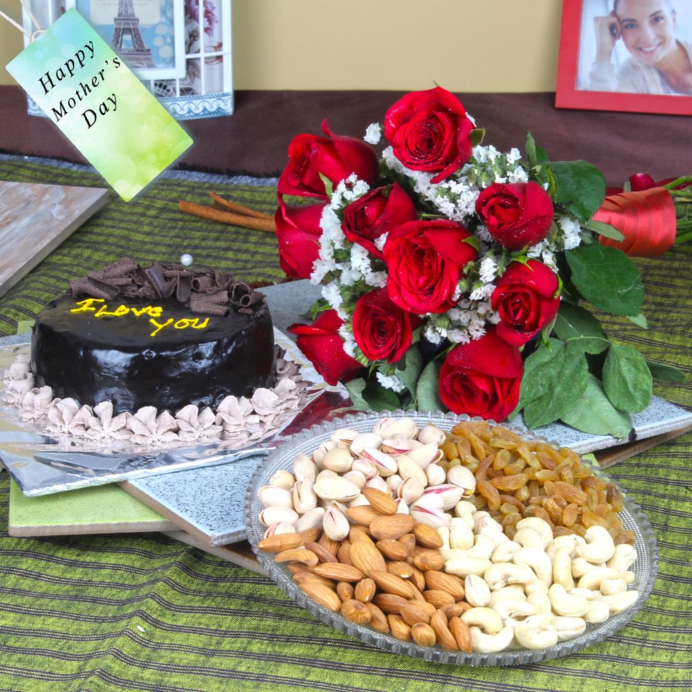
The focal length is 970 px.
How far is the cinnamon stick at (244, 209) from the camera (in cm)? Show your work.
Edges: (209, 196), (271, 219)
Real size ≈ 10.3 cm
Apparent size = √((271 - 209)² + (219 - 196)²) = 66 px
Depth = focal length · real size / apparent size = 970 · 10.3 / 66 = 151.4 cm
